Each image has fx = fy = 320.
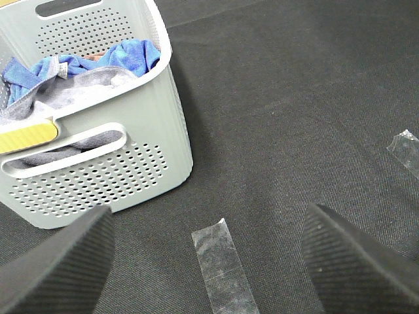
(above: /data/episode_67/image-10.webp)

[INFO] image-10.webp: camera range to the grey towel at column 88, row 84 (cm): 50.5
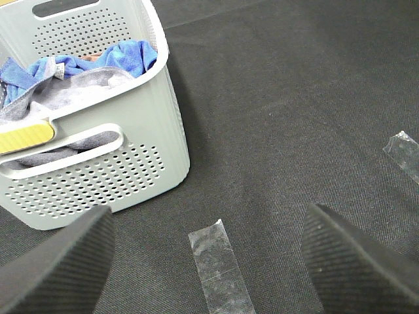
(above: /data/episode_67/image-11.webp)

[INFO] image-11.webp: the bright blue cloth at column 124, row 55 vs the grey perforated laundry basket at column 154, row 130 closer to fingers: grey perforated laundry basket
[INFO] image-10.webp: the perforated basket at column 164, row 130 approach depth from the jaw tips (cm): 24.0
